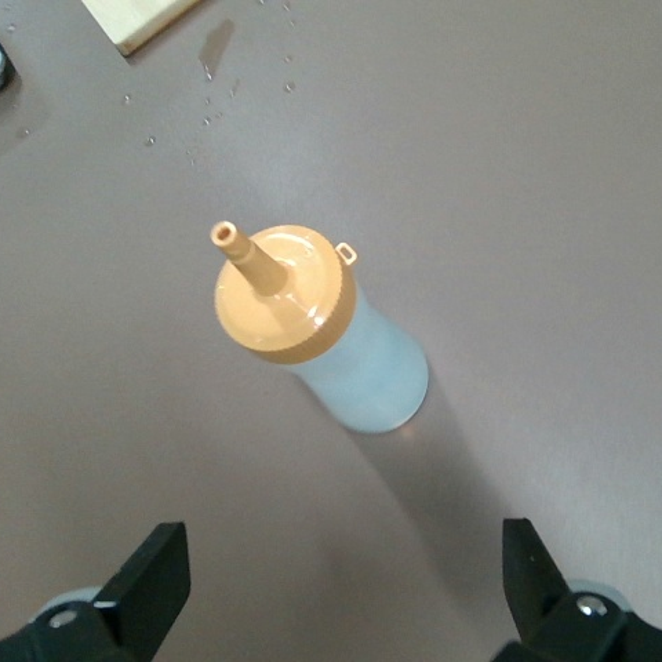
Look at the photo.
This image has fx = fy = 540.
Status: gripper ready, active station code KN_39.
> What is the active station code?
The active station code is KN_39.
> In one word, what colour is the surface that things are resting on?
Grey
> What distance along the pointing axis separates the jaws from the bottle @ (331, 338) (millimeters)?
Approx. 50 mm.
> how much left or right till im lined up with the bottle @ (331, 338)
Use millimeters.
Left by 8 mm.
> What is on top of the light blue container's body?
a yellow-orange lid with a spout
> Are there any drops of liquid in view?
Yes, there are several clear drops near the top left.
